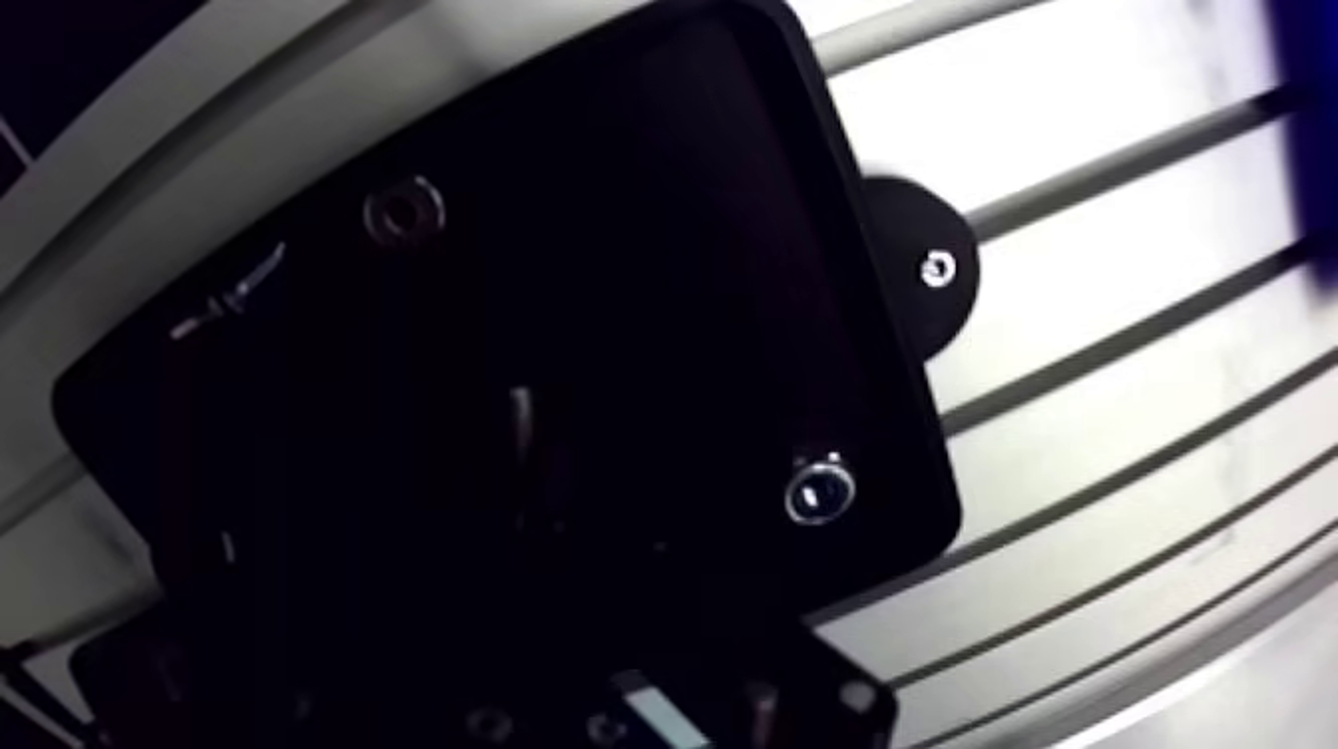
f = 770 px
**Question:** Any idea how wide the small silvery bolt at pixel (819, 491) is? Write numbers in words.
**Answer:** Eighteen millimetres.

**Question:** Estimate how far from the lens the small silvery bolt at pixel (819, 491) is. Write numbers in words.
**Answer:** One hundred eighty-two millimetres.

